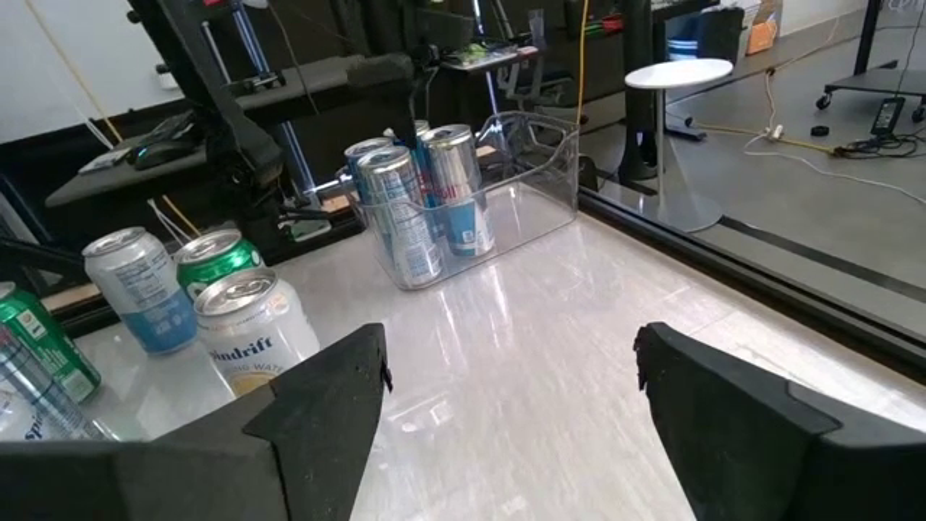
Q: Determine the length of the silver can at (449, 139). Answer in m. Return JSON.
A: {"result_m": 0.139}
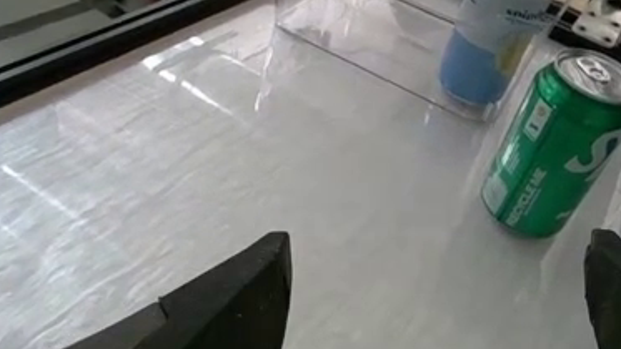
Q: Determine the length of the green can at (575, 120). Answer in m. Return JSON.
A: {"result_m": 0.128}
